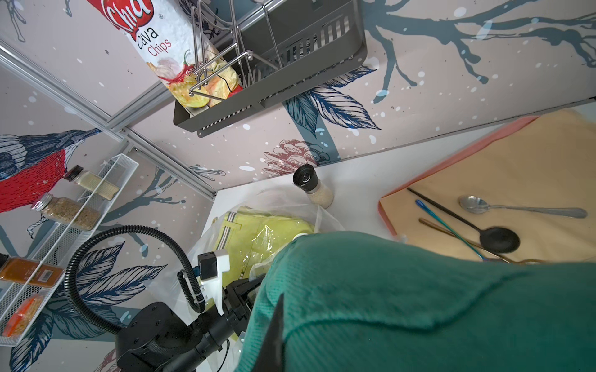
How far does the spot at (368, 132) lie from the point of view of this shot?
61.4 cm
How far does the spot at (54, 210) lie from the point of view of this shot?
49.2 cm
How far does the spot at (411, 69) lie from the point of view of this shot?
47.3 cm
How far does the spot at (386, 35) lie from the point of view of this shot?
43.1 cm
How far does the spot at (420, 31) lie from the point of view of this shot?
41.7 cm
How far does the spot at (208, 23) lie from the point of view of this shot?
39.2 cm
